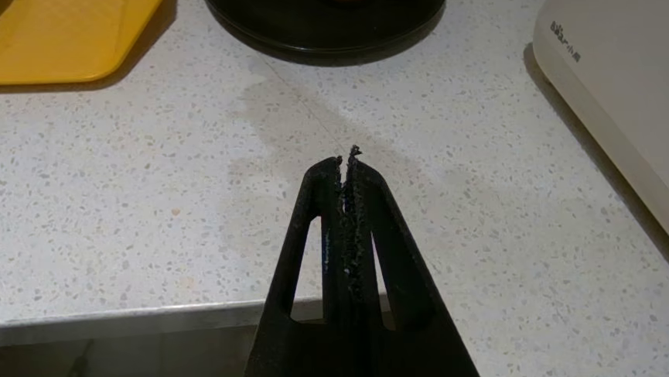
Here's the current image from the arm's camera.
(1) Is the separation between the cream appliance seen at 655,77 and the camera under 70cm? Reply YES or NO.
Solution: YES
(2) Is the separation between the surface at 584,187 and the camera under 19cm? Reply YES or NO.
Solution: NO
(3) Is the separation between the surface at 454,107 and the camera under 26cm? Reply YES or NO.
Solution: NO
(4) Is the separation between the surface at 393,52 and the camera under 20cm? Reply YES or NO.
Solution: NO
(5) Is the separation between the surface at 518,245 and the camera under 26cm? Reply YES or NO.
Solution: NO
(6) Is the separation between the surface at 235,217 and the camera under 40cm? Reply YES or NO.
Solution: YES
